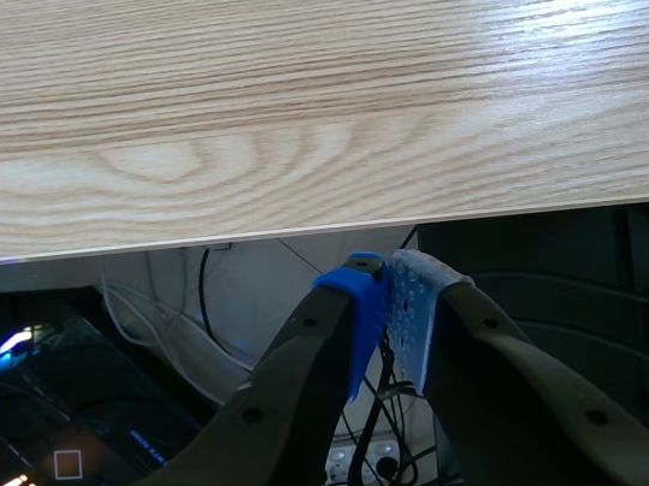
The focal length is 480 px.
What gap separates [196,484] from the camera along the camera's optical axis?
5.4cm

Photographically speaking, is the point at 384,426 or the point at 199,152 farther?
the point at 384,426

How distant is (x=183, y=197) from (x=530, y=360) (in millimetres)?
127

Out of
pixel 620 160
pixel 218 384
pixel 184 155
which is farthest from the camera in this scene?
pixel 218 384

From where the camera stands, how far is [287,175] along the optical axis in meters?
0.160

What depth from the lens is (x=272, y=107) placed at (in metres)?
0.162

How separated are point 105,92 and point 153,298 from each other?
0.847 metres

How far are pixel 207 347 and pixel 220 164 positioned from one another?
0.833 meters

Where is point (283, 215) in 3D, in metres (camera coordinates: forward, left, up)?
(0.160, 0.014, 0.009)

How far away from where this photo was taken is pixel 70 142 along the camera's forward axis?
17.3cm

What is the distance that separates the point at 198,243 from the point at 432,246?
25.6cm

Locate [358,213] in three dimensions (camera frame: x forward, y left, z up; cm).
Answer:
(15.6, -1.1, 1.0)

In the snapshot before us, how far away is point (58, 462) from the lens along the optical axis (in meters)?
0.688

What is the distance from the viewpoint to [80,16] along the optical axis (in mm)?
174

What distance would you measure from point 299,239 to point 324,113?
76.2 cm

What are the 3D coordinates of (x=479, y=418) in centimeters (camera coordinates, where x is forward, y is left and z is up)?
(8.3, -2.8, -3.1)

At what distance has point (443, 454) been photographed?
0.375 metres

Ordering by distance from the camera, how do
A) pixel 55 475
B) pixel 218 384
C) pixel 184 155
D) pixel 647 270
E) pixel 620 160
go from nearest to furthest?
pixel 620 160, pixel 184 155, pixel 647 270, pixel 55 475, pixel 218 384

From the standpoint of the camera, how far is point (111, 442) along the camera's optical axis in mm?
719

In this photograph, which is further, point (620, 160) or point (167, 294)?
point (167, 294)

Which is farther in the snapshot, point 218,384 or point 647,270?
point 218,384

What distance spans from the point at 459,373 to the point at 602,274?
0.331 m

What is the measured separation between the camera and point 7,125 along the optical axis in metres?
0.176
